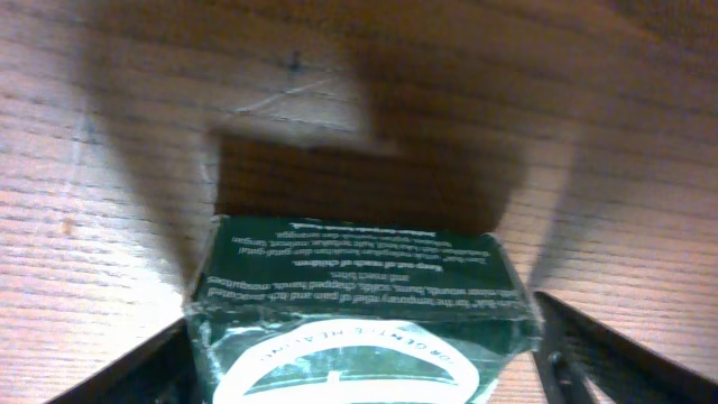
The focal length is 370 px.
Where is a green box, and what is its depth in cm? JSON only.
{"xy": [359, 303], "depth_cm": 6.2}
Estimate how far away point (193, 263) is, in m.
0.085
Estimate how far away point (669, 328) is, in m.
0.118
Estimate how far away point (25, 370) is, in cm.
10.3
